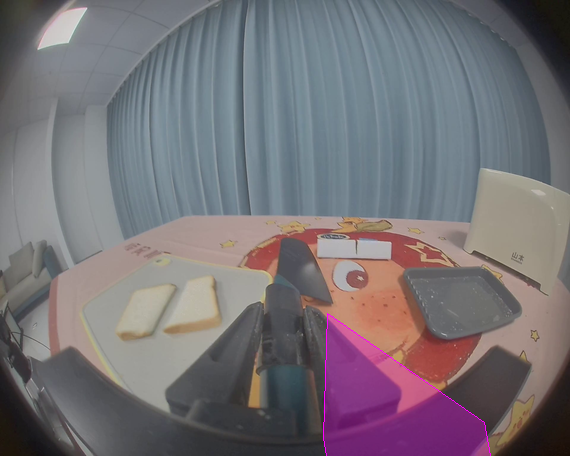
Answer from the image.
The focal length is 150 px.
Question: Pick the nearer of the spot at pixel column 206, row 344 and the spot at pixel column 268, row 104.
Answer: the spot at pixel column 206, row 344

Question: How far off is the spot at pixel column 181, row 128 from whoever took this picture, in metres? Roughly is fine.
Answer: approx. 1.03 m

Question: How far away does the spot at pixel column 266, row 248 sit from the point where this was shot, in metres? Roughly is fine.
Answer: approx. 0.29 m

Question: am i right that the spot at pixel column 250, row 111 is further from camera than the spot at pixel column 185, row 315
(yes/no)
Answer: yes

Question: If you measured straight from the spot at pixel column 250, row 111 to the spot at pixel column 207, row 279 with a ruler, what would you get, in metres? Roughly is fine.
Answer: approx. 1.06 m

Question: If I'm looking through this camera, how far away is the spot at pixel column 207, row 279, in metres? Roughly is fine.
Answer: approx. 0.18 m

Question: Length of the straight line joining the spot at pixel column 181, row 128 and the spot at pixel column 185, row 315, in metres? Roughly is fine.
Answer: approx. 1.52 m

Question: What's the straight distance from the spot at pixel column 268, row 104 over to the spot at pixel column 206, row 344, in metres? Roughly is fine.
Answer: approx. 1.15 m

